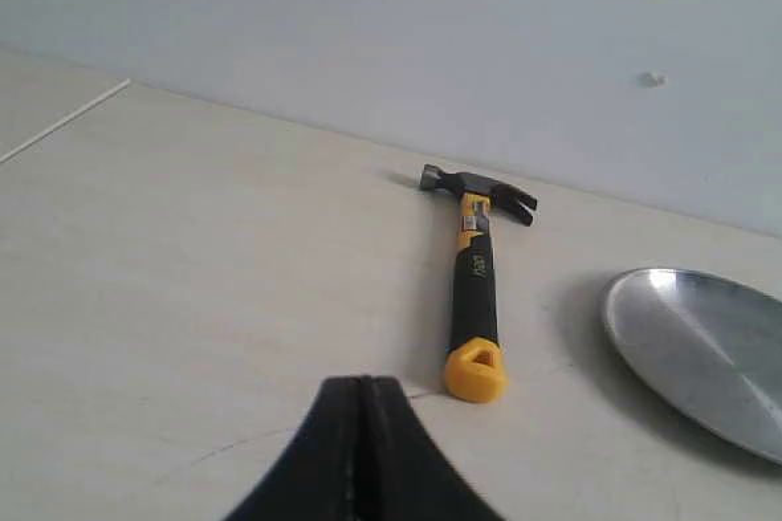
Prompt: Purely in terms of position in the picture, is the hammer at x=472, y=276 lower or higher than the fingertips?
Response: In the picture, the hammer at x=472, y=276 appears higher than the fingertips.

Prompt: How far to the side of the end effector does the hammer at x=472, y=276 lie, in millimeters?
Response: It comes to 80mm right.

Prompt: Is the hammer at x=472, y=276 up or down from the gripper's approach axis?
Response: Go down.

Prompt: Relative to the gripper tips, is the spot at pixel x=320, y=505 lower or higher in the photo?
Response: The spot at pixel x=320, y=505 is lower in the photo.

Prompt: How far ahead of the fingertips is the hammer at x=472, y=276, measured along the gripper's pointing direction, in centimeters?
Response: Roughly 32.7cm.

